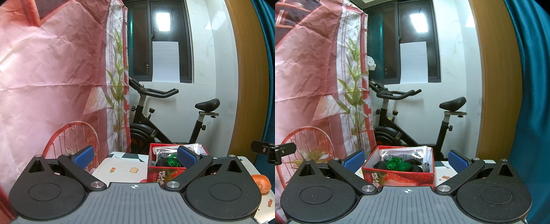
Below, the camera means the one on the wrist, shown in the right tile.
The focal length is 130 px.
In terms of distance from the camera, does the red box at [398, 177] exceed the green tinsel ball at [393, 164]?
nope
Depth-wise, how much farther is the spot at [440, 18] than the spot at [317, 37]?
0.623 metres
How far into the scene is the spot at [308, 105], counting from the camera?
0.479 metres
